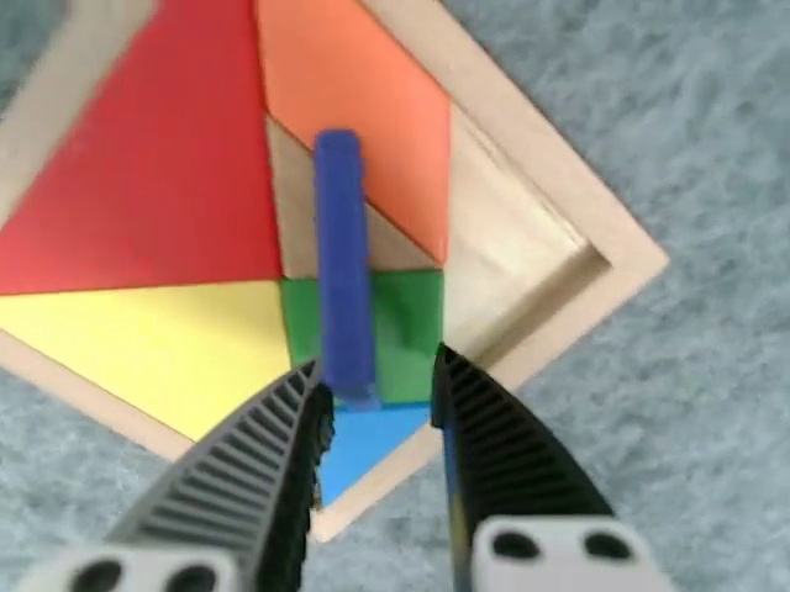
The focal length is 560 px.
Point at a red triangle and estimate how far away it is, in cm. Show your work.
Pixel: (152, 196)
Opposite edges: (126, 53), (140, 285)
Size in the image = √((140 - 126)² + (285 - 53)²) = 232 px
True size ≈ 4.7 cm
Depth = focal length × true size / size in the image = 560 × 4.7 / 232 = 11.3 cm
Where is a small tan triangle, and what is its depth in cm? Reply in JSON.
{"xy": [393, 252], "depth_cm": 12.3}
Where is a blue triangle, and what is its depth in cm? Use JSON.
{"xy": [365, 434], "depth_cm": 14.7}
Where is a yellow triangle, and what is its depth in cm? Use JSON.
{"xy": [182, 352], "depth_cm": 13.2}
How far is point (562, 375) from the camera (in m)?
0.150
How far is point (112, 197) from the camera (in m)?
0.114
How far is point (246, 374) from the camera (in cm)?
13.6
